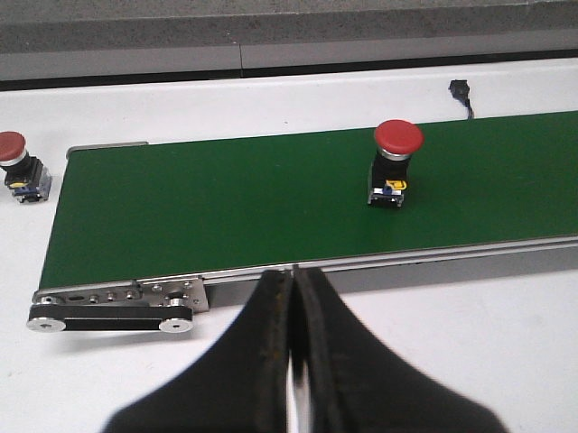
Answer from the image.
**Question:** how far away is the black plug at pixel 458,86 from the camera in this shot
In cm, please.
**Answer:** 59.3 cm.

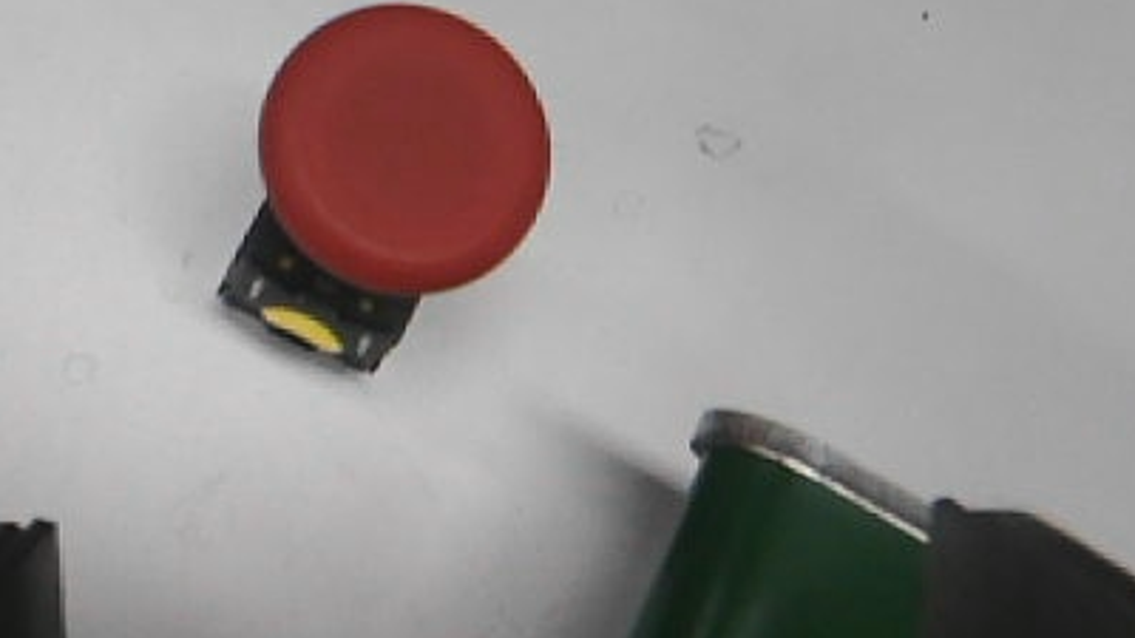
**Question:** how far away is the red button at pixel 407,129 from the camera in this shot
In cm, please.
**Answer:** 18.1 cm.

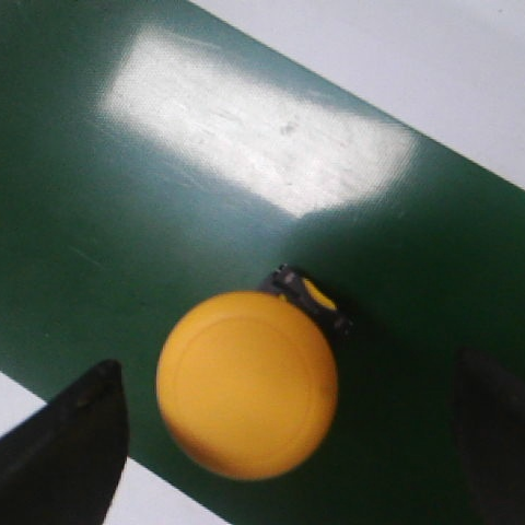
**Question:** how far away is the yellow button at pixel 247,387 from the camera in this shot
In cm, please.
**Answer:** 10.4 cm.

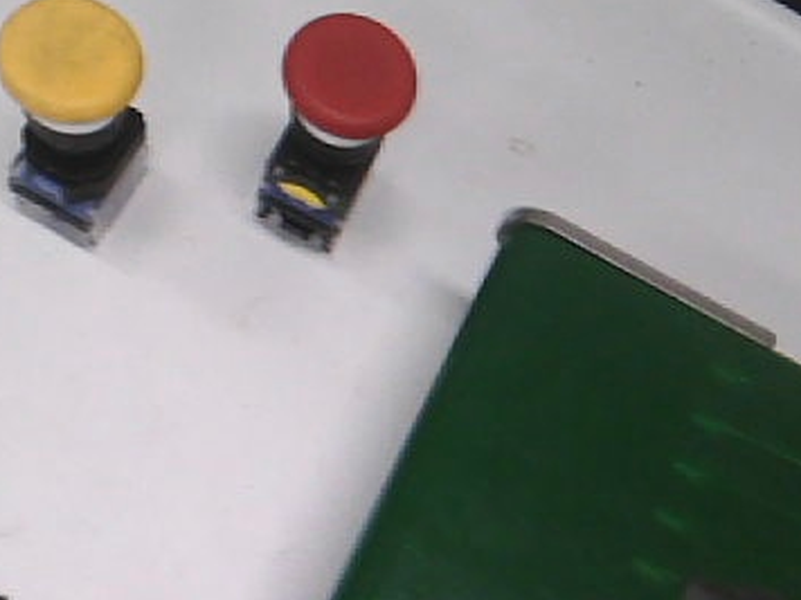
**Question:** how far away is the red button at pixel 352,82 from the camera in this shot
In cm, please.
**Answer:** 30.5 cm.

